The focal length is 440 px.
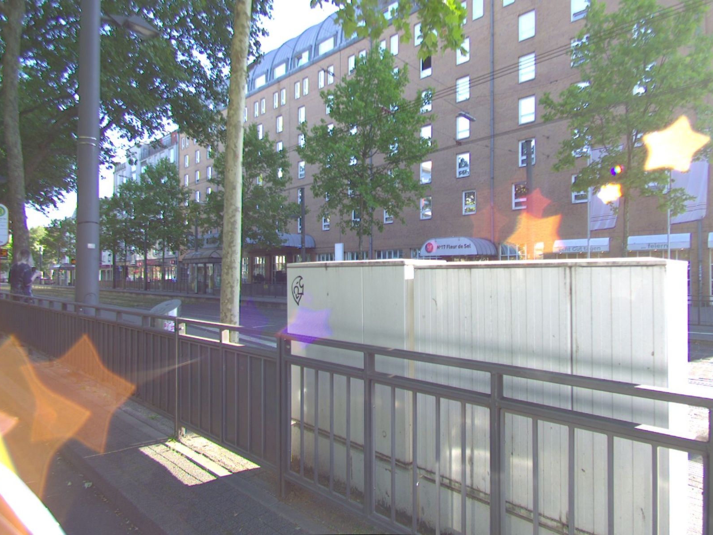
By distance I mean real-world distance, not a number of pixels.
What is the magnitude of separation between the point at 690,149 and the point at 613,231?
1528 cm

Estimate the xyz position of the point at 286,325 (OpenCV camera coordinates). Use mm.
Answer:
(-2284, 1860, 14632)

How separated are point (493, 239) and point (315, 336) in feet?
71.3

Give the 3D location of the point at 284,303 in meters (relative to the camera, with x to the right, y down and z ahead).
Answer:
(-0.49, 0.24, 3.01)

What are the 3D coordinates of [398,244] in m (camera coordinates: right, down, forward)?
(3.49, -1.89, 36.65)

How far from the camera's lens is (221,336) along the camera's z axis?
10.4m

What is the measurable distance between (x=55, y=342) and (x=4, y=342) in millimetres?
4160

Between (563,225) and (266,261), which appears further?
(266,261)

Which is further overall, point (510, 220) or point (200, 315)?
point (510, 220)

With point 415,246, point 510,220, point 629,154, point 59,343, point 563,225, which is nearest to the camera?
point 59,343

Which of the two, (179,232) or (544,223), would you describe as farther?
(179,232)

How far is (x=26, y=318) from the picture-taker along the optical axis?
25.1 ft

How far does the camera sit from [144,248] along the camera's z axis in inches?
1696

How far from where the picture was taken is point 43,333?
22.7 ft

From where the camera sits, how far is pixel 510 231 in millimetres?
29840

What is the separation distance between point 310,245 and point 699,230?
101ft

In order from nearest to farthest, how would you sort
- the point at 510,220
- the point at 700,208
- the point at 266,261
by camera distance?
the point at 700,208
the point at 510,220
the point at 266,261

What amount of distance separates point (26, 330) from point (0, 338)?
9.70ft

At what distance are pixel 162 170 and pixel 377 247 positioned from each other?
20096 millimetres

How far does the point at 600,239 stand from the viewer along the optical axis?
25.8 metres

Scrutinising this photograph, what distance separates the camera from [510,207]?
98.1ft

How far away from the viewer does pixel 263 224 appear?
1233 inches

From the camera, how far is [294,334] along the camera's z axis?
40.7 feet
